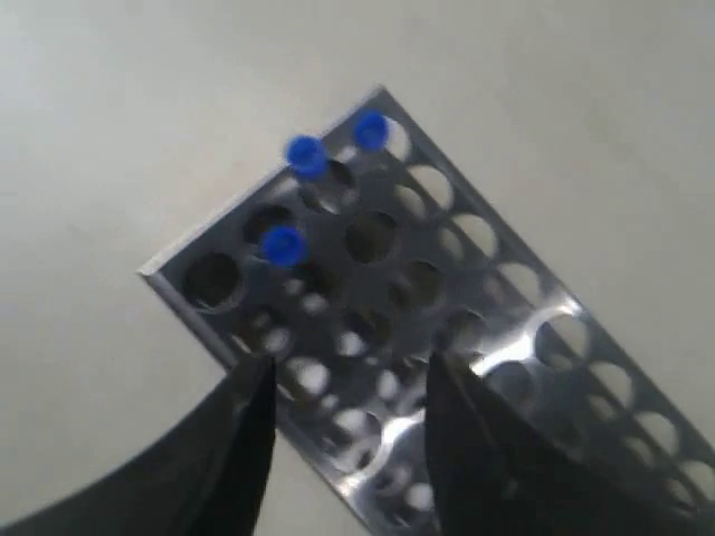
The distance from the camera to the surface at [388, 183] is 19.9 centimeters.
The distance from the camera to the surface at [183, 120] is 27.7 centimeters.
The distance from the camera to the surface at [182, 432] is 8.2 centimeters.
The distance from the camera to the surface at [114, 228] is 26.6 centimeters.
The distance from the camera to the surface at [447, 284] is 19.9 centimeters.
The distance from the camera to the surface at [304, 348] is 19.1 centimeters.
